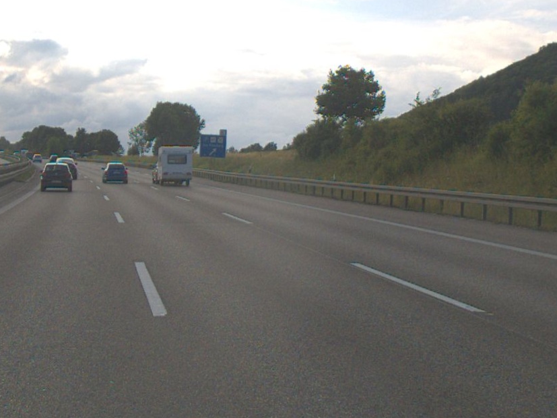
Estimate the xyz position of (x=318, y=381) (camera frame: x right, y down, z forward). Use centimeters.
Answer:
(28, 116, 780)

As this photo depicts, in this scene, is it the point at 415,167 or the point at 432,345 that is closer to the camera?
the point at 432,345

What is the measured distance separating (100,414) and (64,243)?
46.0 feet

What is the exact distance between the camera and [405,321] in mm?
11088

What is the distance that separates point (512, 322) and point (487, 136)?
4017 centimetres

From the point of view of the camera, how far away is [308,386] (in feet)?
25.1

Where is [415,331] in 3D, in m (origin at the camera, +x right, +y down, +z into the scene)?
(1.25, 1.08, 10.36)

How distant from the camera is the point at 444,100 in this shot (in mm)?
60876

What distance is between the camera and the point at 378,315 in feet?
37.3

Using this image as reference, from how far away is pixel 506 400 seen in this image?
739 cm

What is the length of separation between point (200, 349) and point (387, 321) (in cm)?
275

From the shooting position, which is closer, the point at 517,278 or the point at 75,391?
the point at 75,391

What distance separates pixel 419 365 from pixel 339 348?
0.90 meters

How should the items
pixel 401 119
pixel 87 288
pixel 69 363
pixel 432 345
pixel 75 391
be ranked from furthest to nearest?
pixel 401 119 → pixel 87 288 → pixel 432 345 → pixel 69 363 → pixel 75 391

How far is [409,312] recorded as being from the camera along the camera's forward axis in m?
11.8

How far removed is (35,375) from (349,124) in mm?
68807

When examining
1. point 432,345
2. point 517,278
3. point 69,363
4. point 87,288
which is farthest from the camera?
point 517,278

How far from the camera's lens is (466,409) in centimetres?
706

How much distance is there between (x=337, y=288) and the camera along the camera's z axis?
45.6 ft

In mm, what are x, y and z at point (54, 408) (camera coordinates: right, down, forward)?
(-1379, 1175, 6670)

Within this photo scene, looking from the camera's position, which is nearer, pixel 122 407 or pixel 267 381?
pixel 122 407

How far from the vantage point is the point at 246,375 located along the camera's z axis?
25.9 feet

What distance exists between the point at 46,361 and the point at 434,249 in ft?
42.6
